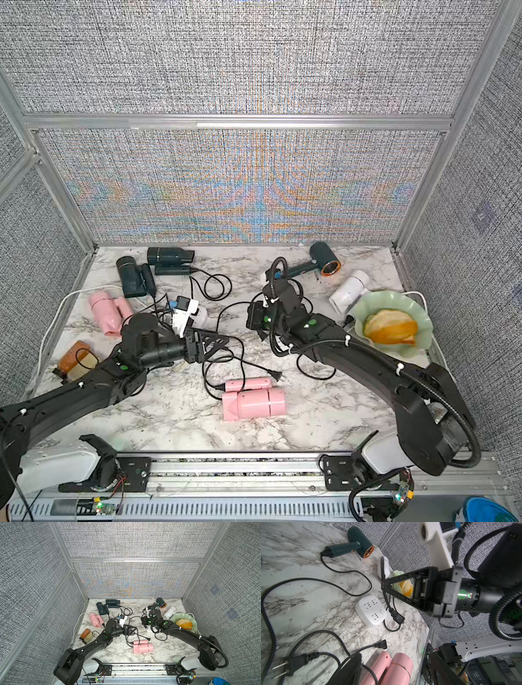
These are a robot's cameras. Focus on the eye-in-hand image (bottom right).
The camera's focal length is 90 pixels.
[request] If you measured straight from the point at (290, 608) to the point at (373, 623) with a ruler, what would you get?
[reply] 18.1 centimeters
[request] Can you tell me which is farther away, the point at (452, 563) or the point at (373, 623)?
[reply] the point at (373, 623)
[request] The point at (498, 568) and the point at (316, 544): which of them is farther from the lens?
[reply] the point at (316, 544)
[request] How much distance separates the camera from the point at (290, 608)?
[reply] 18.2 centimeters
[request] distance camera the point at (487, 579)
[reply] 13.3 centimeters
